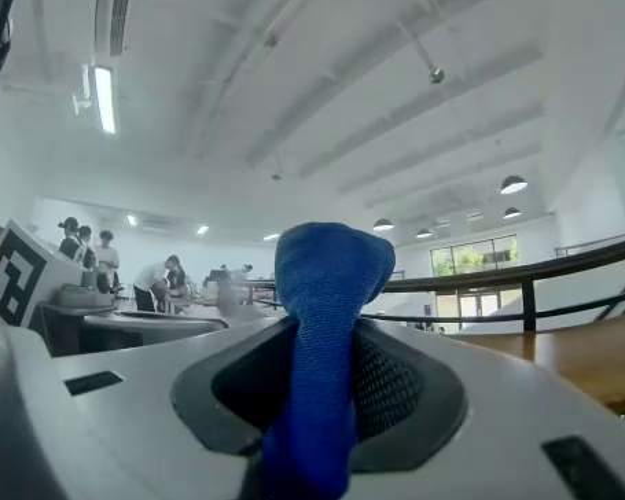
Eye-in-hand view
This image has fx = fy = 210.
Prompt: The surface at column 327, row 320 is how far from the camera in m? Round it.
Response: 0.1 m.

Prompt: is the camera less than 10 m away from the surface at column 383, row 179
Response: Yes.

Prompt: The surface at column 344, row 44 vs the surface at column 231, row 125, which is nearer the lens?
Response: The surface at column 344, row 44.

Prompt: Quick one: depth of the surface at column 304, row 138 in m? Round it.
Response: 3.4 m.

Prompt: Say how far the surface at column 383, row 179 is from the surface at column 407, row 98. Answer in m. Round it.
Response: 2.2 m.

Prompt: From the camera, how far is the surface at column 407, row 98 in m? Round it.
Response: 2.5 m.

